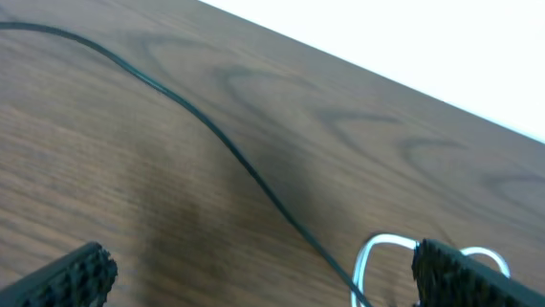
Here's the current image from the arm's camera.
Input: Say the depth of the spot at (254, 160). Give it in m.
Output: 0.263m
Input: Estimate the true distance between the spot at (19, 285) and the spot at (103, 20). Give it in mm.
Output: 292mm
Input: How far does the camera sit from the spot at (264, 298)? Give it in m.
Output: 0.210m
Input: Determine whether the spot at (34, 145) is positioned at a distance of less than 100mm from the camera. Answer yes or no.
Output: no
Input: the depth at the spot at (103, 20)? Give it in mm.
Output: 287mm
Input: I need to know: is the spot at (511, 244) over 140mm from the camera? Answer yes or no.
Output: yes
